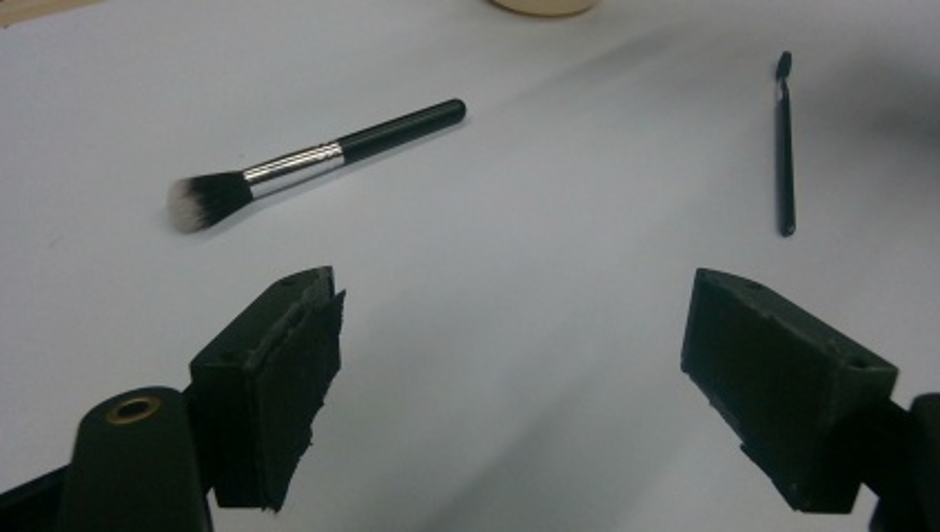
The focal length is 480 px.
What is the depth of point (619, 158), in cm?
24.9
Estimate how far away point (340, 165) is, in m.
0.233
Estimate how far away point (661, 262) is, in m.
0.208
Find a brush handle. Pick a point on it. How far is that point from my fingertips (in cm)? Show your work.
Where the fingertips would meet: pixel (513, 293), depth ≈ 11.2 cm
Brush handle: pixel (386, 136), depth ≈ 24.0 cm
Ahead = object depth - fingertip depth = 24.0 - 11.2 = 12.8 cm
Right of the fingertips ≈ -5.1 cm
Down from the fingertips ≈ -7.1 cm
Straight-line distance = √(ahead² + right² + down²) = √(12.8² + (-5.1)² + (-7.1)²) = 15.5 cm
